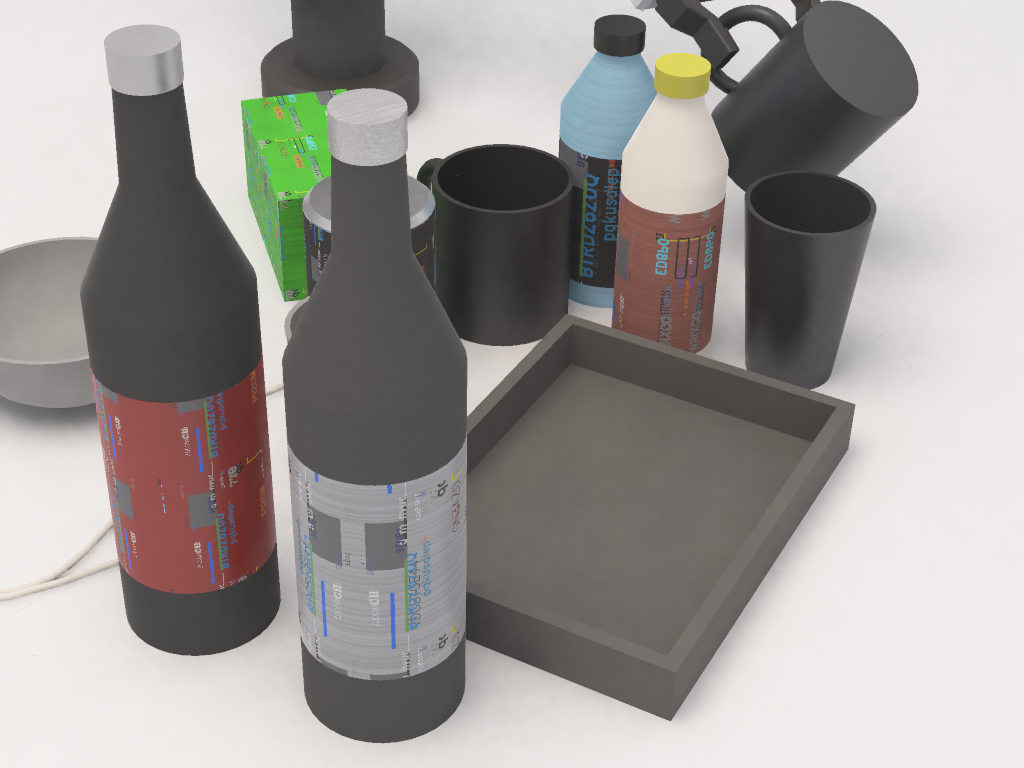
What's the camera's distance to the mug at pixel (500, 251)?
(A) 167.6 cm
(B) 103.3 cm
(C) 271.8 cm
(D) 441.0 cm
B
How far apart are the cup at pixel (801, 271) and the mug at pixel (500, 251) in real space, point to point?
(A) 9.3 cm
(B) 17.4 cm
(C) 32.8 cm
B
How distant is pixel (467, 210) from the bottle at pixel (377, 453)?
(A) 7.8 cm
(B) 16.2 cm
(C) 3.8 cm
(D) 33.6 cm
D
